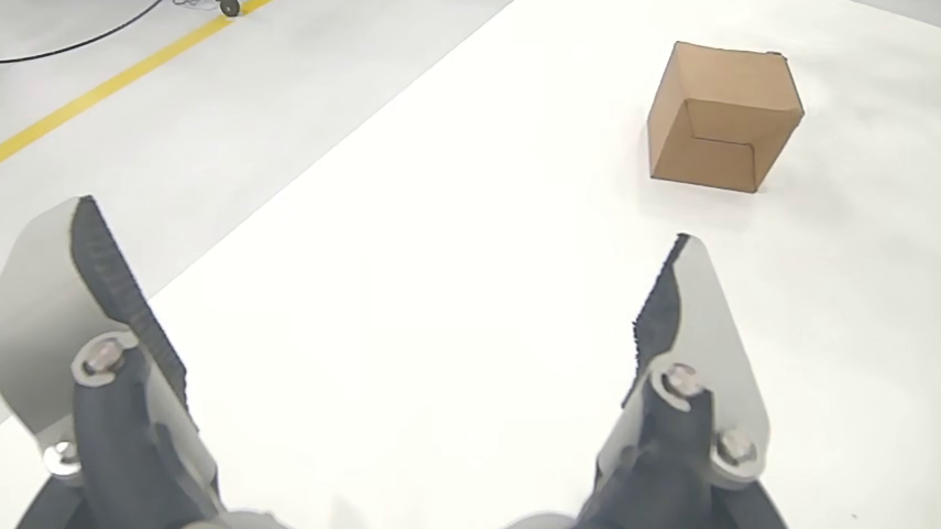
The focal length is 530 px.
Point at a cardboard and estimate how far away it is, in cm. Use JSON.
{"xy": [723, 117], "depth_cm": 37.3}
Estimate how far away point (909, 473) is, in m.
0.269
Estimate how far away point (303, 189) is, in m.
0.436
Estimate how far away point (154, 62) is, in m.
1.848
